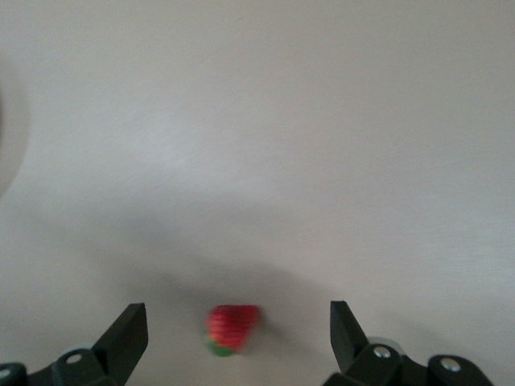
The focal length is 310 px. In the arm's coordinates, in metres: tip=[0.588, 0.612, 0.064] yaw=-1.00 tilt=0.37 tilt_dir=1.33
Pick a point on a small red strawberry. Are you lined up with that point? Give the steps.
Small red strawberry: pixel (229, 323)
Where the gripper would land: (264, 291)
Offset right in the image ~ -0.019 m
Offset up in the image ~ -0.019 m
Image right, in the arm's axes = (cos(yaw), sin(yaw)) = (cos(-1.00), sin(-1.00)) = (0.540, -0.841)
Image up, in the arm's axes = (-sin(yaw), cos(yaw)) = (0.841, 0.540)
Move = offset right * image right + offset up * image up = -0.019 * (0.540, -0.841) + (-0.019) * (0.841, 0.540) = (-0.026, 0.006) m
New position = tip + move = (0.588, 0.612) + (-0.026, 0.006) = (0.562, 0.618) m
Length of the move = sqrt((-0.026)**2 + 0.006**2) = 0.027 m
Lined up (within 0.02 m)? 0.027 >= 0.02, so no
